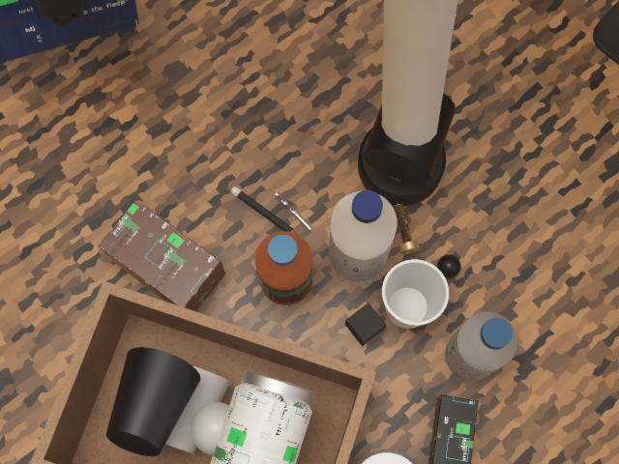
Input: Is the jar located at [264, 421] further away from the camera than pixel [548, 357]? Answer yes or no.
Output: No
Input: Report the depth value at the ball located at [449, 266]. (in centimeters) Leave out the unit.
Output: 110.7
Input: Estimate how far the ball located at [449, 266] lies from the box located at [162, 257] in the physical scene. (in centimeters) Leave out the unit.
Output: 32.6
Input: In this photo, does the box located at [162, 257] lie less than 70cm from the point the shot was taken from? Answer yes or no.
Output: No
Input: distance the bottle located at [361, 236] and the jar located at [264, 421]
(in centimeters) Leave out the unit.
Output: 20.7
Input: Depth reading at the bottle located at [361, 236] (centimeters)? Leave out the unit.
Output: 96.8
Input: I want to know how far pixel [609, 26] is from pixel [98, 395]. (in centimeters) Leave out the unit.
Output: 76.7
